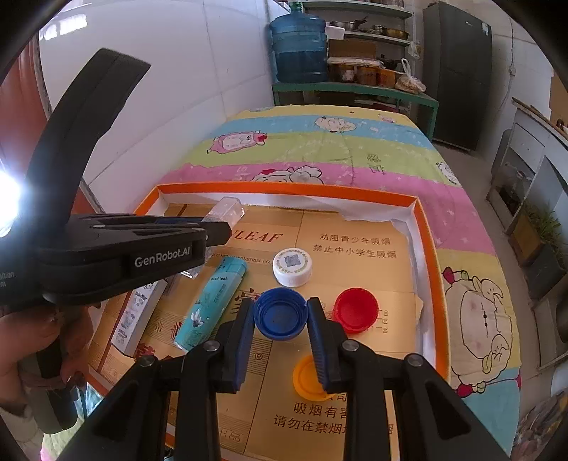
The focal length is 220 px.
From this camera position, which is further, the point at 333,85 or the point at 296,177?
the point at 333,85

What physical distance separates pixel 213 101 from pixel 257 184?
426 mm

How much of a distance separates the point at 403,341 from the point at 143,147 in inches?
17.13

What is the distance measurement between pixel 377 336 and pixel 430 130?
3.772 feet

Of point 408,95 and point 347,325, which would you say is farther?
point 408,95

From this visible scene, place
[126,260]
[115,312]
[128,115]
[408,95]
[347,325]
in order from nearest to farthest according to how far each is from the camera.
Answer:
[126,260] → [347,325] → [115,312] → [128,115] → [408,95]

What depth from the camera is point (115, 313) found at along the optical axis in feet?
0.529

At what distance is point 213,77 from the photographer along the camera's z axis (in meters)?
0.424

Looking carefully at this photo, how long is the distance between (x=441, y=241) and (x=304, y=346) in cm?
17.4

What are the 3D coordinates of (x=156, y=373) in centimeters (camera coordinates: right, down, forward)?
(-4.7, 4.7, 6.1)

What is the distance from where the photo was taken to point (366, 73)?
2.405 feet

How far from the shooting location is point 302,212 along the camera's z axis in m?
0.220

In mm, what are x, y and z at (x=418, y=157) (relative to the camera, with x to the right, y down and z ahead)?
(229, -152, 294)

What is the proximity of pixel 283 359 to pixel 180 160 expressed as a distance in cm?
39.9

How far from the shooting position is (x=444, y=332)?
0.330 feet

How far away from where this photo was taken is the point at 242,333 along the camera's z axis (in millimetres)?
91

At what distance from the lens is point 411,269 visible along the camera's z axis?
160 millimetres

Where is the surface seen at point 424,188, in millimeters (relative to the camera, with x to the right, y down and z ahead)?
(189, -78, 238)

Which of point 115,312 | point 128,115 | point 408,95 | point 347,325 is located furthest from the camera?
point 408,95

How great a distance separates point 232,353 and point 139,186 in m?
0.349

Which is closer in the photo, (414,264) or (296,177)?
(414,264)

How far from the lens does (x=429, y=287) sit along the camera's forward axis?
0.134 metres

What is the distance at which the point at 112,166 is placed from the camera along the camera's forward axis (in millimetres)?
239
